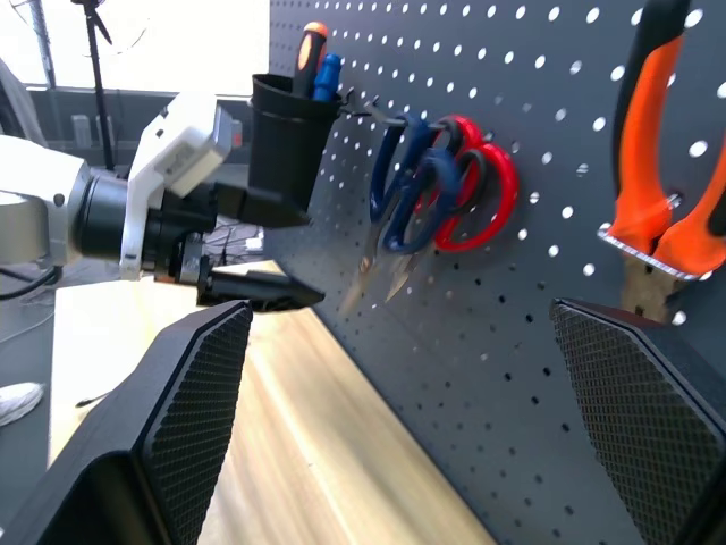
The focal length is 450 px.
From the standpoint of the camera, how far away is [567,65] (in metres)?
0.220

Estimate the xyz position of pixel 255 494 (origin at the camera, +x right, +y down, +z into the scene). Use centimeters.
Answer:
(-7.7, 16.4, 33.3)

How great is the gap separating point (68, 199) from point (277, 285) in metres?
0.135

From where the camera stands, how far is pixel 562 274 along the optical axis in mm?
240

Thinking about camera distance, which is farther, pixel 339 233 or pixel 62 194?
pixel 339 233

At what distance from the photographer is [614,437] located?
0.265 feet

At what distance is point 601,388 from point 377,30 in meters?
0.360

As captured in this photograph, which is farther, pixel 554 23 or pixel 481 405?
pixel 481 405

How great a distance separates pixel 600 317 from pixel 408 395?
32.8 centimetres

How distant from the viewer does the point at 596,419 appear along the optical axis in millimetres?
87

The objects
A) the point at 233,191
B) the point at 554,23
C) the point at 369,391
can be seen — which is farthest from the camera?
the point at 369,391

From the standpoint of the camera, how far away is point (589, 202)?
22.0 centimetres

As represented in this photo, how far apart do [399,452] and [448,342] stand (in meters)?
0.110

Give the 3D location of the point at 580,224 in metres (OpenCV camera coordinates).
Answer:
(0.113, -0.026, 0.226)

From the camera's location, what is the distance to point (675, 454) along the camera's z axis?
6.5 centimetres

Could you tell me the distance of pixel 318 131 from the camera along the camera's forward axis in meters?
0.389

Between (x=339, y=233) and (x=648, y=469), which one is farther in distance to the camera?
(x=339, y=233)

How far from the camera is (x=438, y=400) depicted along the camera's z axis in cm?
36.0

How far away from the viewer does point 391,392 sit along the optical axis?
425 millimetres

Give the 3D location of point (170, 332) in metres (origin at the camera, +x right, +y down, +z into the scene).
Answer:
(-0.033, 0.010, 0.079)

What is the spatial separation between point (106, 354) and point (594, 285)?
17.64 inches

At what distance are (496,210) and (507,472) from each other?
17.9cm

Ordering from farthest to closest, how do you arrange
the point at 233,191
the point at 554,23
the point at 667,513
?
the point at 233,191 → the point at 554,23 → the point at 667,513
